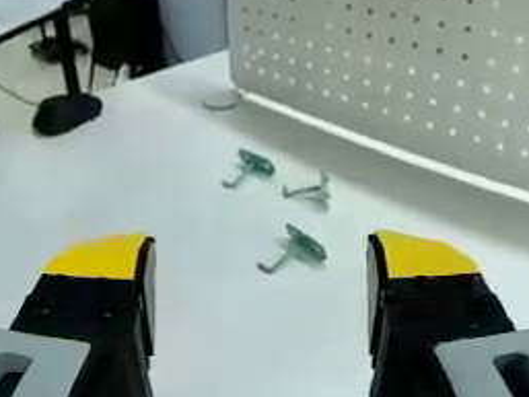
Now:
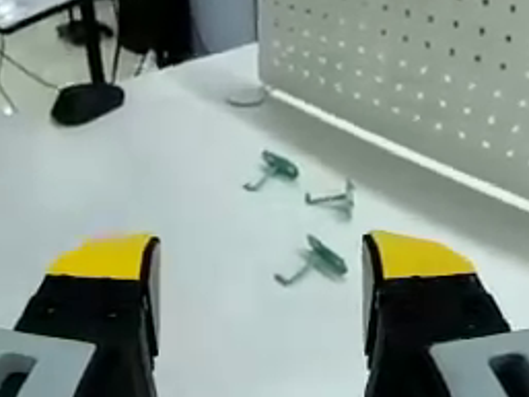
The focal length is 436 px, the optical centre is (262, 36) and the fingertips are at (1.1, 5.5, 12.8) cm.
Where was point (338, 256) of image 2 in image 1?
[318, 244]
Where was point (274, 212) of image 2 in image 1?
[253, 206]
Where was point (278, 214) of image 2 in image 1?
[257, 208]
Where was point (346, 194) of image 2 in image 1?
[321, 186]
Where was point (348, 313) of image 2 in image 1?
[342, 306]
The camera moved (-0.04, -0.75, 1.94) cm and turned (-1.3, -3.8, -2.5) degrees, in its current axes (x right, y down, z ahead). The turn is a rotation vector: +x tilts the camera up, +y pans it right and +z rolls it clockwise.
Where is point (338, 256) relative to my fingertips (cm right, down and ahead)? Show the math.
Match in image 1: (318, 244)
Lens distortion: too large to triangulate
Depth ≈ 28.5 cm
Right of the camera ≈ 5.5 cm
Down from the camera ≈ 16.1 cm
Offset = (right, down, depth) - fingertips = (5.5, 16.1, 28.5) - (1.1, 5.5, 12.8) = (4.4, 10.6, 15.7) cm
Would closing now pinch that exact spot? no
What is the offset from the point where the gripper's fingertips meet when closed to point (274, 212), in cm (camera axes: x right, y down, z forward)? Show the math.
Match in image 1: (253, 206)
Lens distortion: too large to triangulate
Depth ≈ 35.6 cm
Right of the camera ≈ 1.1 cm
Down from the camera ≈ 15.4 cm
Offset = (right, down, depth) - fingertips = (1.1, 15.4, 35.6) - (1.1, 5.5, 12.8) = (0.0, 9.9, 22.8) cm
Would closing now pinch that exact spot? no
